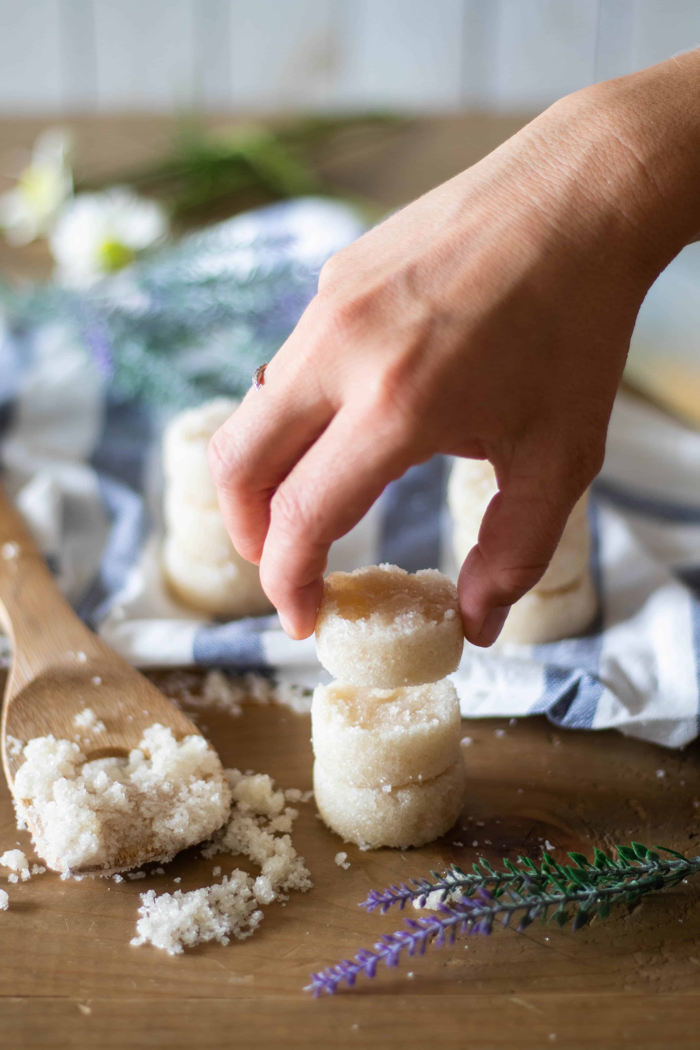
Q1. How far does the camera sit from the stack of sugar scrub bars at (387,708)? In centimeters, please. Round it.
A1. 42

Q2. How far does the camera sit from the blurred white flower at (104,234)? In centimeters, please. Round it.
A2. 71

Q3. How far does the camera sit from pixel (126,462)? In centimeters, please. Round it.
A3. 60

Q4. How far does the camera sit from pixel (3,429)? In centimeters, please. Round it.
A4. 62

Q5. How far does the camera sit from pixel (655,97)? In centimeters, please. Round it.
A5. 38

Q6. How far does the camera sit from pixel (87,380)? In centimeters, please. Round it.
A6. 64

